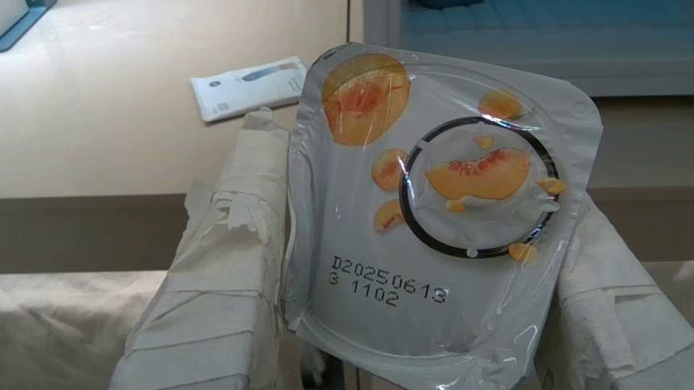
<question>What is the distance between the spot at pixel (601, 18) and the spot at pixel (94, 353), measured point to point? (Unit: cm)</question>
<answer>Estimated: 77.7cm.</answer>
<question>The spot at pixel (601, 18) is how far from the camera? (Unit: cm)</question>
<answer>About 54.3cm from the camera.</answer>
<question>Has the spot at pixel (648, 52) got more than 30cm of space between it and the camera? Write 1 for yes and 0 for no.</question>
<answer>1</answer>
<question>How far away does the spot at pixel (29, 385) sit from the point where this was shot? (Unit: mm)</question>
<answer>785mm.</answer>
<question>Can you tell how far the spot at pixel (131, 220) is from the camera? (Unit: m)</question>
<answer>Its depth is about 0.454m.</answer>
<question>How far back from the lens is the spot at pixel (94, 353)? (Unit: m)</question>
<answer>It's roughly 0.756m from the lens.</answer>
